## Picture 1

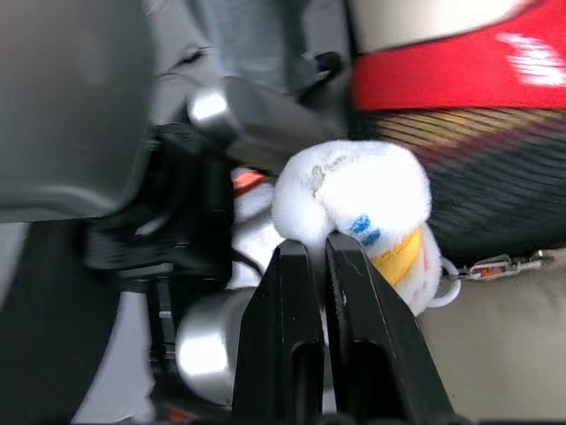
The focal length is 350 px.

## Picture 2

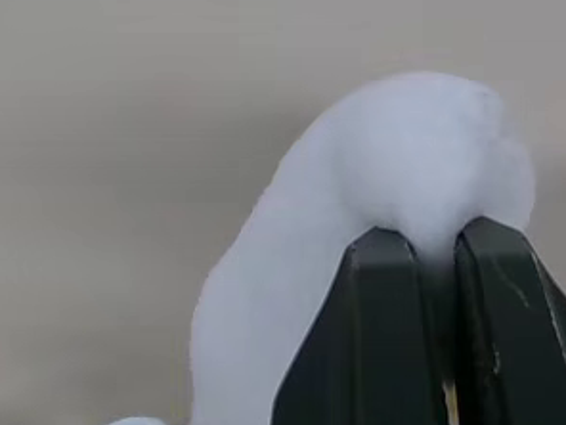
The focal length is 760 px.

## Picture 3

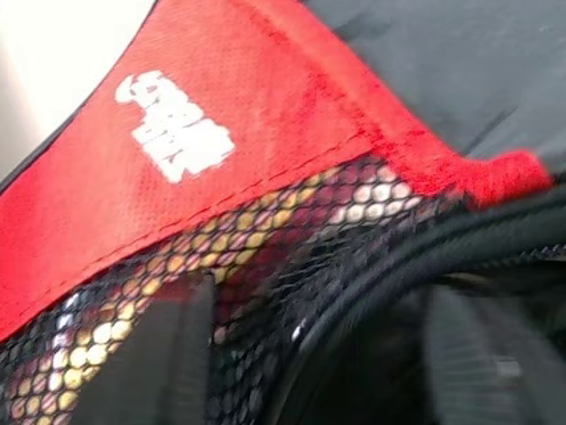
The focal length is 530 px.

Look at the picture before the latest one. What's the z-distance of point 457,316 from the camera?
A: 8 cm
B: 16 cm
A
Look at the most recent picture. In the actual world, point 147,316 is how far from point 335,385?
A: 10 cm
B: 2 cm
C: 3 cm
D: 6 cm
C
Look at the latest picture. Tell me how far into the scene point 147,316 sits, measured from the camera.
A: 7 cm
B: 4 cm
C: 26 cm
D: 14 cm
A
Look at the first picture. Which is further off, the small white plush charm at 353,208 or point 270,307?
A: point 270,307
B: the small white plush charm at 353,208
B
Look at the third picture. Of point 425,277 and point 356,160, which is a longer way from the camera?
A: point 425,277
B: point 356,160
B
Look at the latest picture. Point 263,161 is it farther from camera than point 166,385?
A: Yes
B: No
A
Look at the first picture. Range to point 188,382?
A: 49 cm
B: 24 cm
B
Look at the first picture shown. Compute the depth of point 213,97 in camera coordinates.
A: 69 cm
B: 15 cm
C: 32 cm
C
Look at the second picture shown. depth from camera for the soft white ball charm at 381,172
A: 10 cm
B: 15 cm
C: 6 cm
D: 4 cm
A
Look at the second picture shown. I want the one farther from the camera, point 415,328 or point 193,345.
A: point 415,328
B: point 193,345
B
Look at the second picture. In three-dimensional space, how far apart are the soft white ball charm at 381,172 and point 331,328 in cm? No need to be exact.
3 cm
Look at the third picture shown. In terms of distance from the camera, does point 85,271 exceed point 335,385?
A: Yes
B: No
A
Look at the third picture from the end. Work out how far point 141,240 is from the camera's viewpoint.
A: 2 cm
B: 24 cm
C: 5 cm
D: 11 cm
B
